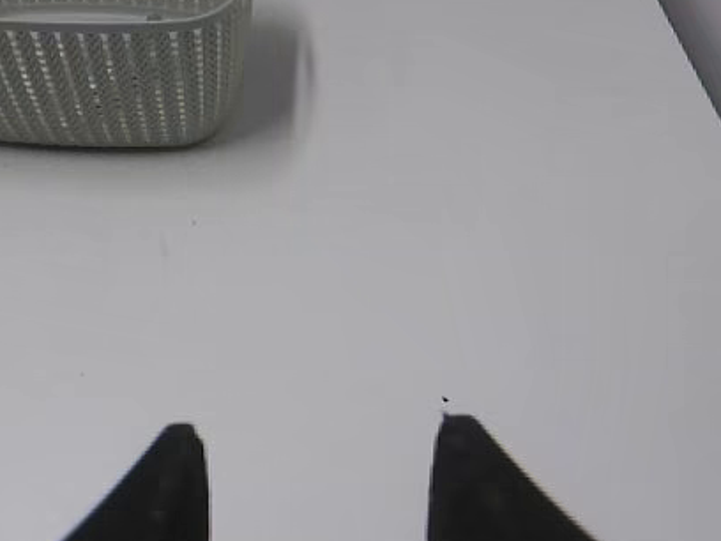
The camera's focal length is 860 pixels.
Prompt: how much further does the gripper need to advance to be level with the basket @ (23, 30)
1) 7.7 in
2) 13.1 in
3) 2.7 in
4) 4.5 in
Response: 2) 13.1 in

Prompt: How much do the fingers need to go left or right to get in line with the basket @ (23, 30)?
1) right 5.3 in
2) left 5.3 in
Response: 2) left 5.3 in

